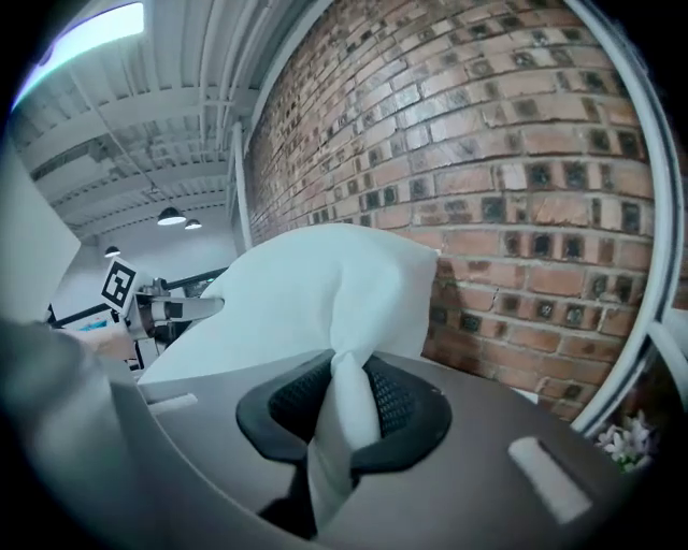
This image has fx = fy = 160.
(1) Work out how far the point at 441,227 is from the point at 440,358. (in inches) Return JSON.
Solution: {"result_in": 13.8}
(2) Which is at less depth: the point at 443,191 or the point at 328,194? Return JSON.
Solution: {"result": "point at 443,191"}
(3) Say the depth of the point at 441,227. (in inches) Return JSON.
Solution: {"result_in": 12.6}
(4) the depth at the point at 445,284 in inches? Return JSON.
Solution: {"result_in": 13.4}
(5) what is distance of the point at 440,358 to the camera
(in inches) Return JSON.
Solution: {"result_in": 15.1}
